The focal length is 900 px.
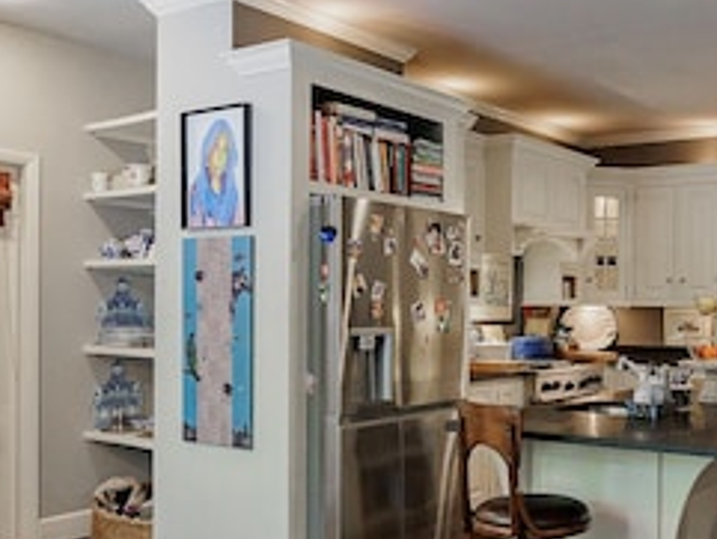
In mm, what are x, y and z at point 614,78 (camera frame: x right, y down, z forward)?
(1575, -1172, 5336)

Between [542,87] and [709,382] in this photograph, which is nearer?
[709,382]

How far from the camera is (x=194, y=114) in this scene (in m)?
4.34

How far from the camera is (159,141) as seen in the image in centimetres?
453

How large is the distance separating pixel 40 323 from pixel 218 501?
1.63 metres

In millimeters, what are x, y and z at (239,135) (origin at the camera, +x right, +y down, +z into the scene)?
(-466, -573, 4124)

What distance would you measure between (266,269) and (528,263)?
3059 millimetres

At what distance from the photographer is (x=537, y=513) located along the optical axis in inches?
112

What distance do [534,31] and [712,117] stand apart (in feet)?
8.13

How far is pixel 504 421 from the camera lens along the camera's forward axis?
272cm

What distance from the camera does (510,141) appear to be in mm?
5967

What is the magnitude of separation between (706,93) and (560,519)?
12.3 feet

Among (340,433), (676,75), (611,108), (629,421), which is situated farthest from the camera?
(611,108)

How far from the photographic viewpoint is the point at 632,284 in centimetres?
674

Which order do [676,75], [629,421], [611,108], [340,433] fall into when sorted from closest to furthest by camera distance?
1. [629,421]
2. [340,433]
3. [676,75]
4. [611,108]

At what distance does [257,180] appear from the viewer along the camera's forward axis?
408 cm

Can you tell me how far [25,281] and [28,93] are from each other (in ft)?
3.19

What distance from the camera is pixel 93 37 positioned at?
525cm

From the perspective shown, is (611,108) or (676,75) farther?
(611,108)

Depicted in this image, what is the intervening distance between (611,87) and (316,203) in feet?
8.30

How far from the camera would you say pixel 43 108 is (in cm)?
527

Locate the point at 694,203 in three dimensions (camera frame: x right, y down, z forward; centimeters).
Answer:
(254, -50, 643)

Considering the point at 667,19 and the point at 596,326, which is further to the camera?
the point at 596,326
